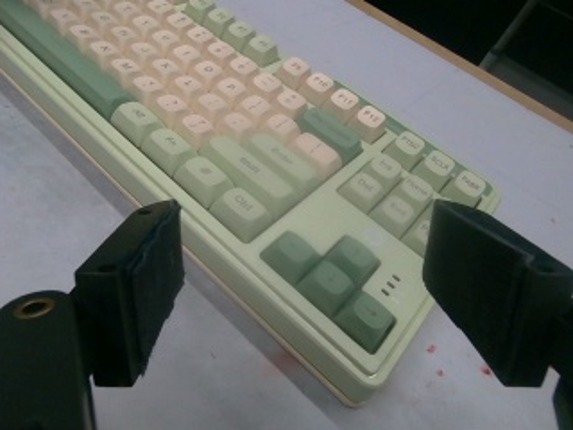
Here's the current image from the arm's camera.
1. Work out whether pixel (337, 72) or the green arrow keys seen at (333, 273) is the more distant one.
pixel (337, 72)
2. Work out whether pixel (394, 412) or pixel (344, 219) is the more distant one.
pixel (344, 219)
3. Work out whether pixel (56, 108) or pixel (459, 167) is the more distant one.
pixel (459, 167)
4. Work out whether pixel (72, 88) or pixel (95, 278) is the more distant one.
pixel (72, 88)
